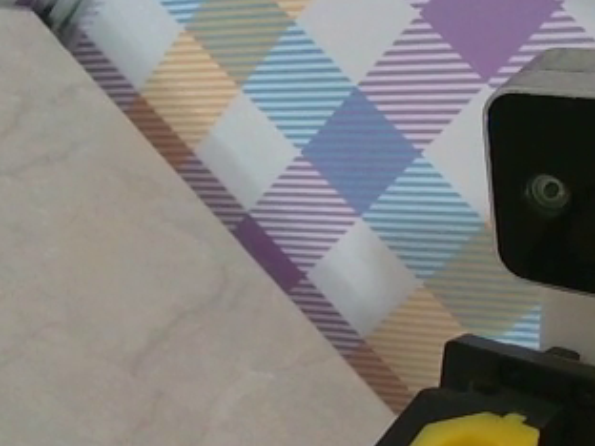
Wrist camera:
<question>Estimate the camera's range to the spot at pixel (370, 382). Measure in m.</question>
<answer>0.751 meters</answer>
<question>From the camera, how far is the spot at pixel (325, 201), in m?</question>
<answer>0.741 meters</answer>
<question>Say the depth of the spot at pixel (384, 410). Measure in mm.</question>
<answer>658 millimeters</answer>
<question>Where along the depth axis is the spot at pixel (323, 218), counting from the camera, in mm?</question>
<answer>745 millimeters</answer>
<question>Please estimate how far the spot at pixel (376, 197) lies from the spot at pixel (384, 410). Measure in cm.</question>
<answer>20.1 centimeters</answer>
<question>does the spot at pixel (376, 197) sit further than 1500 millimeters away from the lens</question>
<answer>no</answer>
